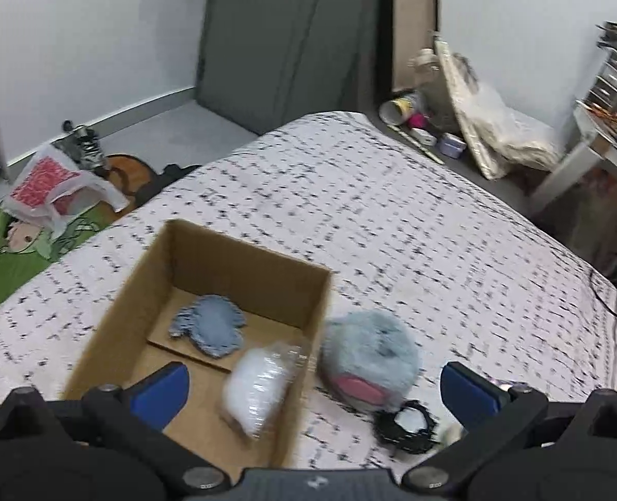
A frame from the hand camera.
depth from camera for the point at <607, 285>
0.567 metres from the camera.

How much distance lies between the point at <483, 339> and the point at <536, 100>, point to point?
Roughly 0.850 metres.

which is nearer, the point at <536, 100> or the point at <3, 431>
Closer: the point at <3, 431>

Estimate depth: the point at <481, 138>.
I'd say 0.794 metres.

